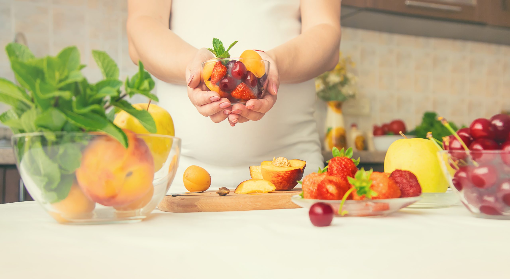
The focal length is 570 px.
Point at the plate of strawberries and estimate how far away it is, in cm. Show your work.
Position in the image: (358, 188)
Edges: (300, 182), (420, 192)
Size in pixels = √((420 − 300)² + (192 − 182)²) = 120 px
Real size ≈ 15.7 cm
Depth = focal length × real size ÷ size in pixels = 570 × 15.7 ÷ 120 = 74.6 cm
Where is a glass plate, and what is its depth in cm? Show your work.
Position in the image: (361, 205)
Edges: (292, 202), (419, 200)
Size in pixels = √((419 − 292)² + (202 − 200)²) = 127 px
Real size ≈ 16.3 cm
Depth = focal length × real size ÷ size in pixels = 570 × 16.3 ÷ 127 = 73.2 cm
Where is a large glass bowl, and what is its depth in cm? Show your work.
Position in the image: (96, 173)
Edges: (18, 169), (173, 177)
Size in pixels = √((173 − 18)² + (177 − 169)²) = 155 px
Real size ≈ 17.7 cm
Depth = focal length × real size ÷ size in pixels = 570 × 17.7 ÷ 155 = 65.1 cm
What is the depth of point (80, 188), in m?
0.654
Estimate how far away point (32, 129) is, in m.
0.649
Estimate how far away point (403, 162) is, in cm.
92.9
